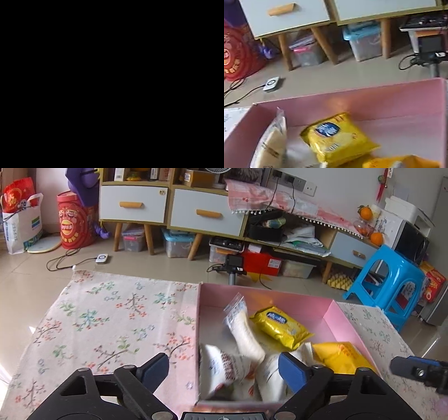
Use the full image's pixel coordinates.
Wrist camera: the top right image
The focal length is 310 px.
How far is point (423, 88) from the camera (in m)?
0.334
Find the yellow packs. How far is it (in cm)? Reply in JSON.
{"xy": [336, 136], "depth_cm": 32.1}
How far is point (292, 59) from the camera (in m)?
1.362
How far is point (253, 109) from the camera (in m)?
0.392
